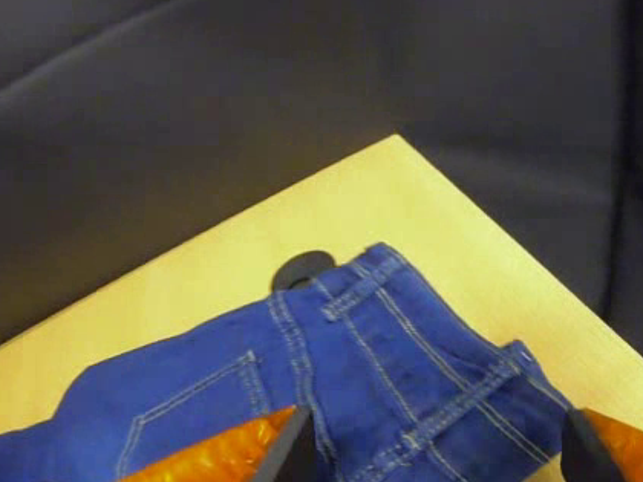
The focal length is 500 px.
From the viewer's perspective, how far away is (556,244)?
0.52 metres

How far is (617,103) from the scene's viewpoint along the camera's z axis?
407mm

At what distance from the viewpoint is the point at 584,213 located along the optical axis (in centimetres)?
48.2

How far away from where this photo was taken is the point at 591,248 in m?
0.50

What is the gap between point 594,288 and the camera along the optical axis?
20.94 inches

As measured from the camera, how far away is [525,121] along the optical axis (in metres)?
0.45

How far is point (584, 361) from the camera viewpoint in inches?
9.35

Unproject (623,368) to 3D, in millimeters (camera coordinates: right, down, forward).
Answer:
(163, 83, 224)

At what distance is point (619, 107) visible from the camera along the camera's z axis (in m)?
0.41

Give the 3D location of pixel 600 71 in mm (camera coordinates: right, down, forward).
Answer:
(267, -190, 393)

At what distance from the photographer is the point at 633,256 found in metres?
0.47

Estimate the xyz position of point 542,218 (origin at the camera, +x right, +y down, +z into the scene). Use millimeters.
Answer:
(244, -28, 502)
